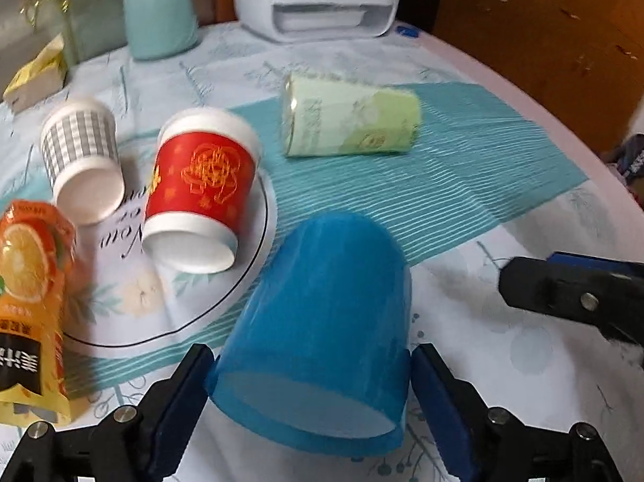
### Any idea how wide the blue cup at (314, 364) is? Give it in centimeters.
roughly 6.0 centimeters

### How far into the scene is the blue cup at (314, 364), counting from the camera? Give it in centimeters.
roughly 8.9 centimeters

